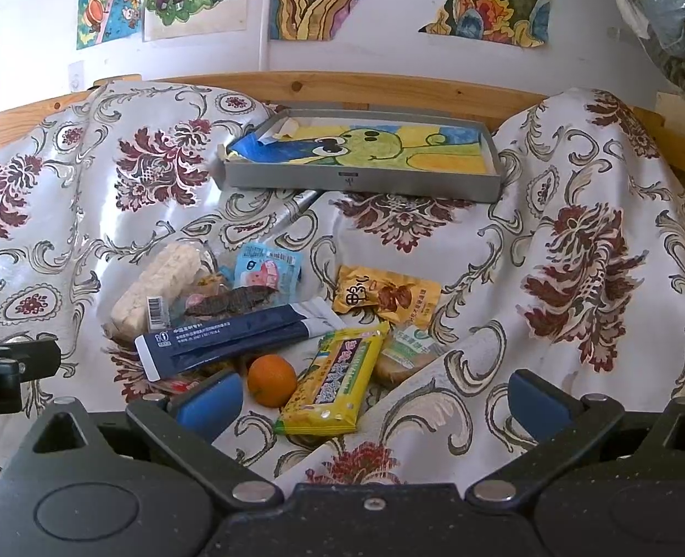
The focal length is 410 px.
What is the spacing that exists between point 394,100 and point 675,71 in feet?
1.539

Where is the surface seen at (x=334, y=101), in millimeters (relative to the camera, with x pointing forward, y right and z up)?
(683, -18, 314)

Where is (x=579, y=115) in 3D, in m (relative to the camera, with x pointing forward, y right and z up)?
(0.448, 0.312, 0.219)

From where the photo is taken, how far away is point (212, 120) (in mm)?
584

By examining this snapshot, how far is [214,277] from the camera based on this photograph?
0.417 m

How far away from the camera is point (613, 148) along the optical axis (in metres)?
0.372

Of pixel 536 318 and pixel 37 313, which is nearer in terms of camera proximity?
pixel 536 318

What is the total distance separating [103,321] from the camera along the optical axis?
13.37 inches

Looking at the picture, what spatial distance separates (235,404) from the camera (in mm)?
115

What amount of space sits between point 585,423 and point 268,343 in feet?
0.893

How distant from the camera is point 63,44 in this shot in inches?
30.45

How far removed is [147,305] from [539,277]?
34.8cm

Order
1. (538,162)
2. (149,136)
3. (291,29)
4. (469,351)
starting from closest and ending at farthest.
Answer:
1. (469,351)
2. (538,162)
3. (149,136)
4. (291,29)

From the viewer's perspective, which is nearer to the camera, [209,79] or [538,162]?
[538,162]

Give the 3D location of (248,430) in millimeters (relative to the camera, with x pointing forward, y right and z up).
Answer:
(257, -64, -101)

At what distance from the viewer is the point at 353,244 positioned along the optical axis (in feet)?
1.450

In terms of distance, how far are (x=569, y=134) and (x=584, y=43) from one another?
1.139 feet

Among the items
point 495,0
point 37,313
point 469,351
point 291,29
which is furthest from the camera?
point 291,29

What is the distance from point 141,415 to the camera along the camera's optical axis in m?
0.079

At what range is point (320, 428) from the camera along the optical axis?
244 mm

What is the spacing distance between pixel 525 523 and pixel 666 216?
40.1cm

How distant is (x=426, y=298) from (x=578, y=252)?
0.500 ft
